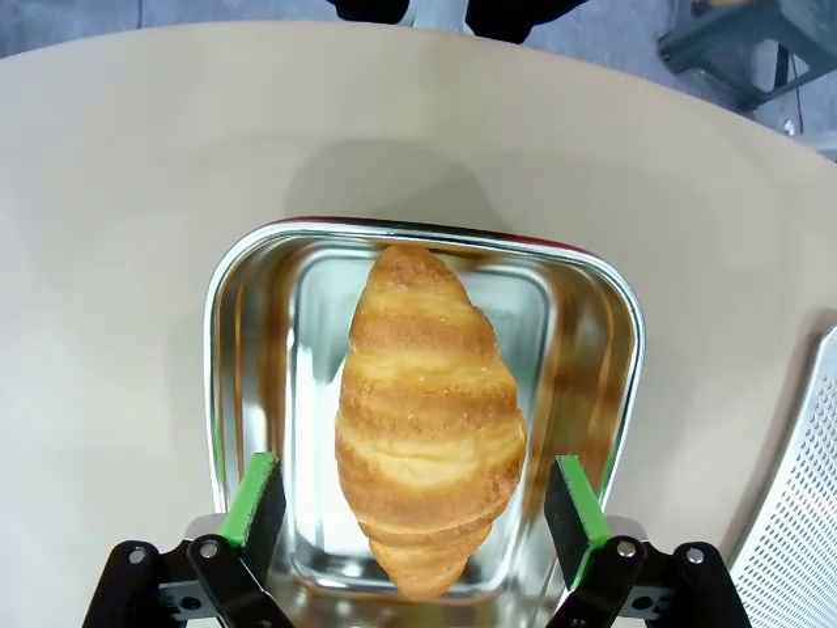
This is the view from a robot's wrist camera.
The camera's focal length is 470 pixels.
The croissant — how wide is it in reality?
6.3 cm
